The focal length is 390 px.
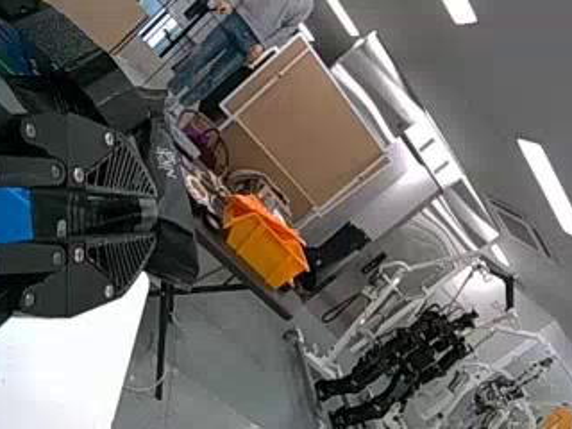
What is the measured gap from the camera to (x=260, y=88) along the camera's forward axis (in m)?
3.326

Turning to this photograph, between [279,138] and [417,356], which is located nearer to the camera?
[417,356]

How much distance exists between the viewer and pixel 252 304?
11.100 feet

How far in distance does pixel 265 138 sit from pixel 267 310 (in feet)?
5.133

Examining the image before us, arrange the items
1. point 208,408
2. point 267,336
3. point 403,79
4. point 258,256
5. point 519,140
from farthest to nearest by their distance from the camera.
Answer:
1. point 403,79
2. point 519,140
3. point 267,336
4. point 208,408
5. point 258,256

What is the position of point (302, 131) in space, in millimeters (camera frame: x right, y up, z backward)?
(152, 759, -3538)

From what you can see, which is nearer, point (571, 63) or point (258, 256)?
point (258, 256)

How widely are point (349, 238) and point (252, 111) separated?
2.668 metres

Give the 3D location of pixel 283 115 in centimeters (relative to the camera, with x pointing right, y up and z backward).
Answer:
(-2.6, 88.4, -344.8)

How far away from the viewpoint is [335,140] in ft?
11.900

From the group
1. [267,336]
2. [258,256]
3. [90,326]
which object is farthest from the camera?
[267,336]

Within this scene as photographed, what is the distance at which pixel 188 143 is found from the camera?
1.788 meters

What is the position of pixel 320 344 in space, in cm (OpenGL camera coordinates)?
(35.3, -132.4, -397.8)

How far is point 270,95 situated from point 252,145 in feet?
1.528

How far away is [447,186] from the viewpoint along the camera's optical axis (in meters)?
4.528

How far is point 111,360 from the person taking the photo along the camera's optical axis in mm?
537

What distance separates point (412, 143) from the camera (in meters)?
4.248

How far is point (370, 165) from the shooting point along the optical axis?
3798 millimetres

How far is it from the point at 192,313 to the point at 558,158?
319.6 centimetres

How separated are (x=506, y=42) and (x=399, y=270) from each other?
1977 mm

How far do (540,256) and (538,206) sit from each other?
1177mm

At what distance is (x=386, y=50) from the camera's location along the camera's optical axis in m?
4.046

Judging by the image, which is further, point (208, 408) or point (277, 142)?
point (277, 142)
